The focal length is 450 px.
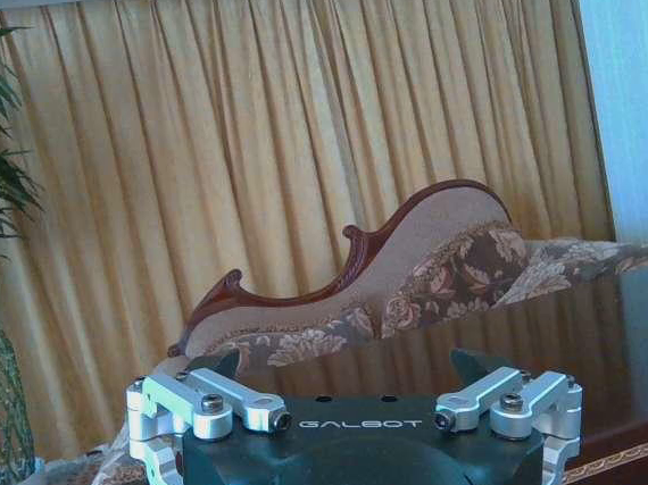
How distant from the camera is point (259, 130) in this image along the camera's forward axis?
249.3 centimetres

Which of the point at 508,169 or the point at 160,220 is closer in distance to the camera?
the point at 160,220

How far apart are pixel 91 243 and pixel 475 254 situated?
1899 millimetres

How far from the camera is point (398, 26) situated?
8.760 ft

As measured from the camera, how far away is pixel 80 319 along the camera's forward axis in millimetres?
2273

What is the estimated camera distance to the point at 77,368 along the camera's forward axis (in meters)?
2.31

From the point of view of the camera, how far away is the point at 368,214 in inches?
104.82

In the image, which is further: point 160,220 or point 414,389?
point 160,220

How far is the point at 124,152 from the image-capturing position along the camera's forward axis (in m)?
2.34

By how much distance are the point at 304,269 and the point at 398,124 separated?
3.391 ft

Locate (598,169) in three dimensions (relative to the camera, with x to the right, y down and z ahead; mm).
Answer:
(1816, -481, 2957)

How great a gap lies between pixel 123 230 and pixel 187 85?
2.749 feet

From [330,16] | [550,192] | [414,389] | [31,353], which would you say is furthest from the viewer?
[550,192]

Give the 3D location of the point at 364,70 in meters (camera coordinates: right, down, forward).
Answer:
(0.233, -0.992, 2.608)

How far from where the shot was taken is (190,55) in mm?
2394

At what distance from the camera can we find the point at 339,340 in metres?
1.77

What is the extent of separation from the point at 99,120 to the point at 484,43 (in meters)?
2.29

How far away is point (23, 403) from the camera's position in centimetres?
175.1

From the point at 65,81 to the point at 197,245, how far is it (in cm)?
105.7

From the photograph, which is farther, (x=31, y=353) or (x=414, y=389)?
(x=31, y=353)

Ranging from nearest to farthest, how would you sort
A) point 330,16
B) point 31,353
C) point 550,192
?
point 31,353
point 330,16
point 550,192

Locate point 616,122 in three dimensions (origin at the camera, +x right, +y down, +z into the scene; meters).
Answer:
(1.545, -0.636, 2.362)

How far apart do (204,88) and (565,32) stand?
7.558 feet
